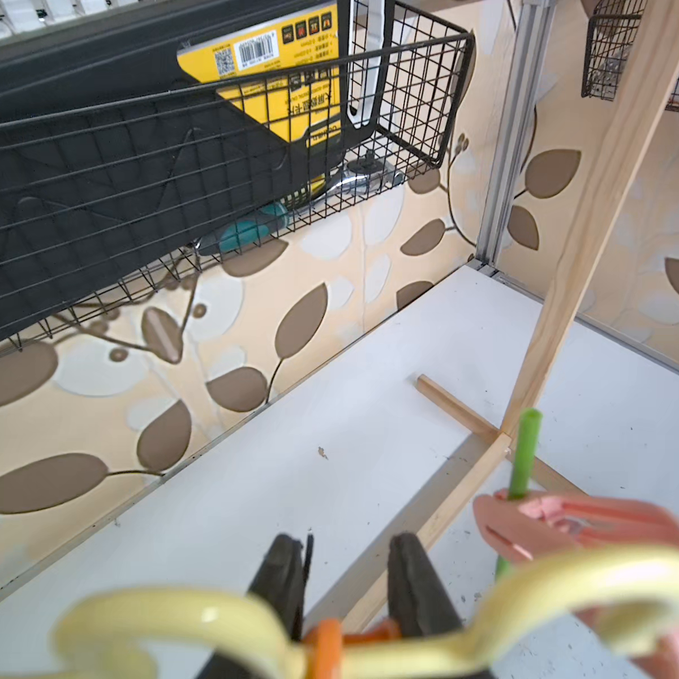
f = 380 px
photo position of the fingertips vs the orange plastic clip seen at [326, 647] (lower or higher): Higher.
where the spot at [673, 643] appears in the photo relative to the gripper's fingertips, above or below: Below.
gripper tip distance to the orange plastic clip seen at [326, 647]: 1.2 in.
